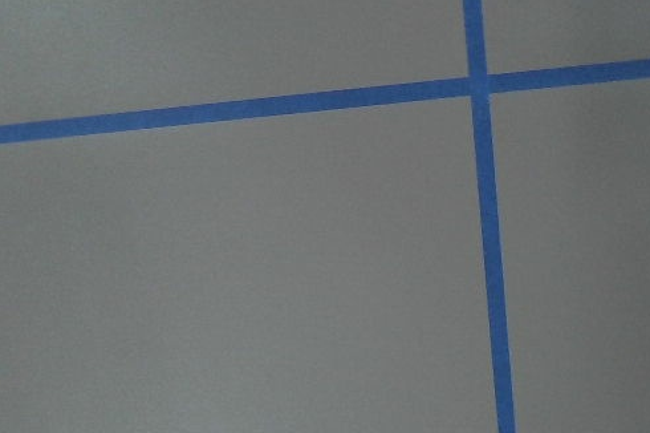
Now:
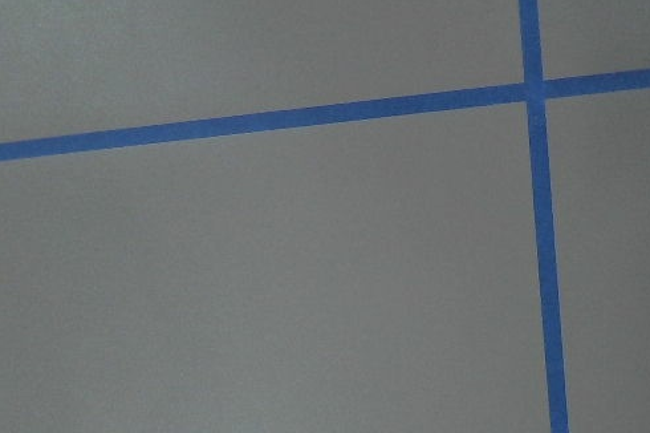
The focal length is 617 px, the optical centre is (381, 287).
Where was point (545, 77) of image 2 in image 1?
[489, 72]
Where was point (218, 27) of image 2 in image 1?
[159, 18]
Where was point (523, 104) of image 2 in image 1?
[468, 98]
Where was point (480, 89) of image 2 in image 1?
[425, 83]
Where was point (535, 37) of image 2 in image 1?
[479, 32]
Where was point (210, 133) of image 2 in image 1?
[153, 126]
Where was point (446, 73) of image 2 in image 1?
[391, 67]
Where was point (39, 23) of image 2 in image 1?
out of view
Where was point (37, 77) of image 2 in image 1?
out of view
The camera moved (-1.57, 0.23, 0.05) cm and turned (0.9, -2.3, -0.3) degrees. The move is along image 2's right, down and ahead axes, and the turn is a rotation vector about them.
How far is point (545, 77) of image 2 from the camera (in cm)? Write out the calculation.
Same point in image 1: (489, 72)
Lens distortion: small
Without the rotation = (489, 72) rotated by (-0.9, 2.3, 0.3) degrees = (515, 82)
Parallax in x = 515 - 545 = -30 px
Pixels from centre = 515 - 381 = 134 px
Depth = (focal length · move right - pixels from centre · move ahead) / parallax = (617 · (-1.57) - 134 · 0.05) / (-30) = (-968.69 - 6.7) / (-30) = -975.39 / (-30) = 32.5 cm
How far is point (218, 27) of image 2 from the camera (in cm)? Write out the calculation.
Same point in image 1: (159, 18)
Lens distortion: small
Without the rotation = (159, 18) rotated by (-0.9, 2.3, 0.3) degrees = (189, 32)
Parallax in x = 189 - 218 = -29 px
Pixels from centre = 189 - 381 = -192 px
Depth = (focal length · move right - pixels from centre · move ahead) / parallax = (617 · (-1.57) - (-192) · 0.05) / (-29) = (-968.69 - (-9.6)) / (-29) = -959.09 / (-29) = 33.1 cm
